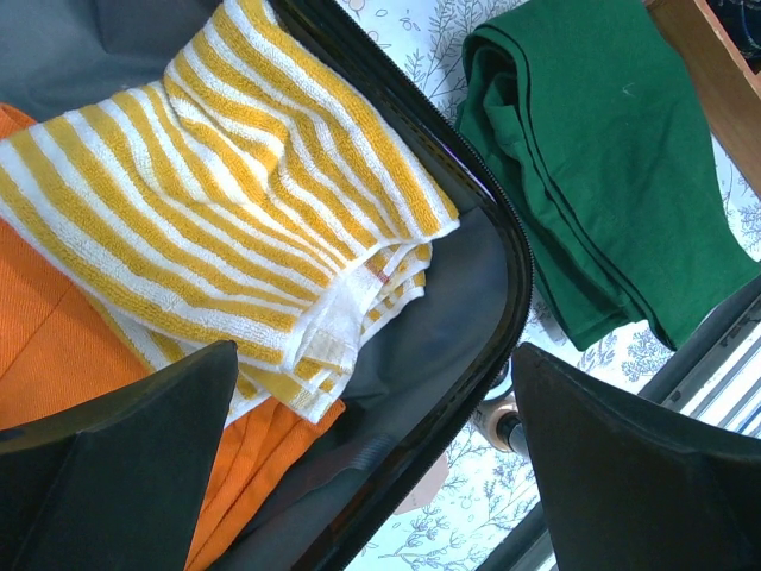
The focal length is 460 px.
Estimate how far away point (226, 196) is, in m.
0.234
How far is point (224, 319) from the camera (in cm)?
20.2
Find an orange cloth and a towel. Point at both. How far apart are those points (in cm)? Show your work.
Orange cloth: pixel (62, 357), depth ≈ 24.6 cm
Towel: pixel (233, 199), depth ≈ 23.8 cm
Offset in the image plane ≈ 12.7 cm
Depth offset = 24.6 - 23.8 = 0.8 cm
Distance = sqrt(offset in the image plane^2 + depth offset^2) = sqrt(12.7^2 + 0.8^2) = 12.7 cm
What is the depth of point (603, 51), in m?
0.315
